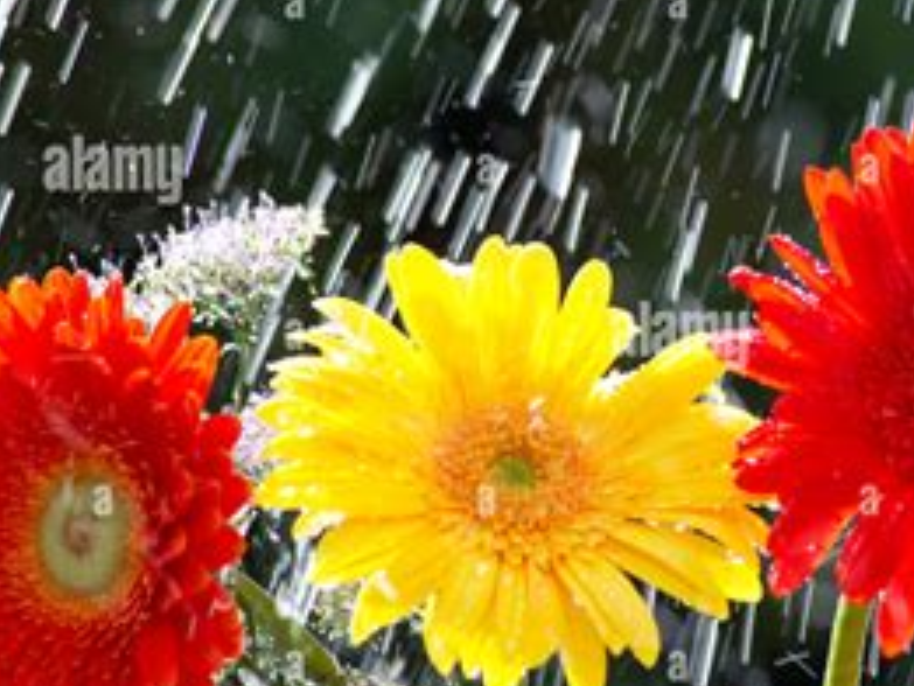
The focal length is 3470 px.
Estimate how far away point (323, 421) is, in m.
0.631
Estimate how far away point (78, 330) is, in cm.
64.0
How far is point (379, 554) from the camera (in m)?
0.629
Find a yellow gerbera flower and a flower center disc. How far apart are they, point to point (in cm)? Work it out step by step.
Yellow gerbera flower: at (509, 467), depth ≈ 63.7 cm
Flower center disc: at (513, 477), depth ≈ 63.5 cm
Difference in the image plane ≈ 0.2 cm
Depth difference = 63.7 − 63.5 = 0.2 cm
Total distance = √(difference in the image plane² + depth difference²) = √(0.2² + 0.2²) = 0.3 cm
